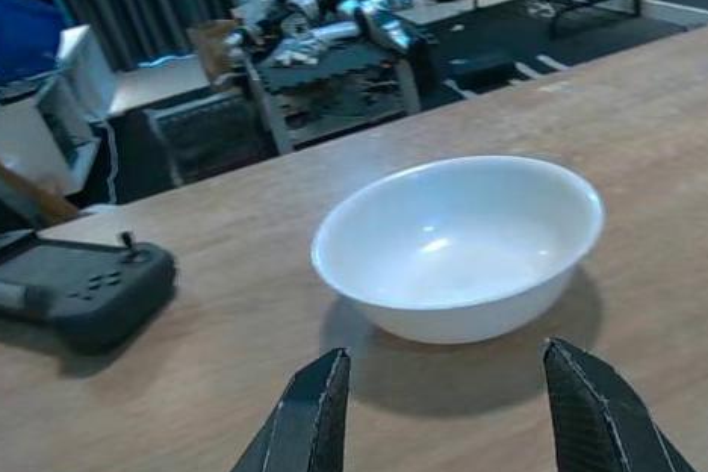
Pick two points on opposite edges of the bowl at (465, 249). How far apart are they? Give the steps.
Real size ≈ 14.2 cm
Edges: (312, 249), (589, 249)
Apparent size = 589 - 312 = 277 px
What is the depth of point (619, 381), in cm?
9.0
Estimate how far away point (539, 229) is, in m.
0.358
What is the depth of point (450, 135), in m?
0.551
